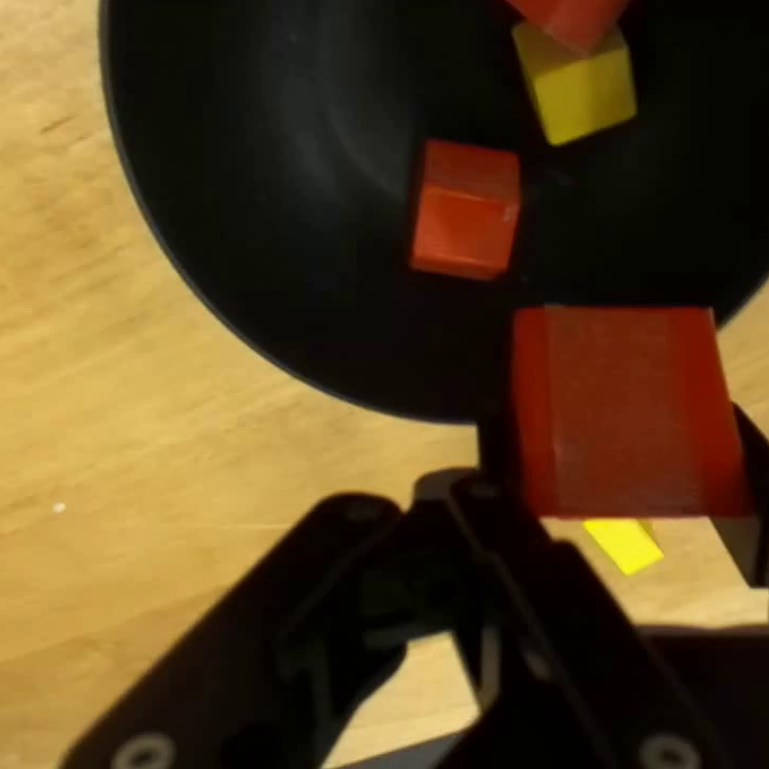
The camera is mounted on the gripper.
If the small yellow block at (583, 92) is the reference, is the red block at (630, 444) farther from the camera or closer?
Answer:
closer
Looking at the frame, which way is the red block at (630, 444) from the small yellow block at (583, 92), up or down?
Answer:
down
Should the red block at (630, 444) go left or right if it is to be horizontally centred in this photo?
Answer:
left
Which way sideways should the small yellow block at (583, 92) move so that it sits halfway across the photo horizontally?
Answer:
left
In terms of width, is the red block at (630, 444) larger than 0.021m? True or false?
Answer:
true
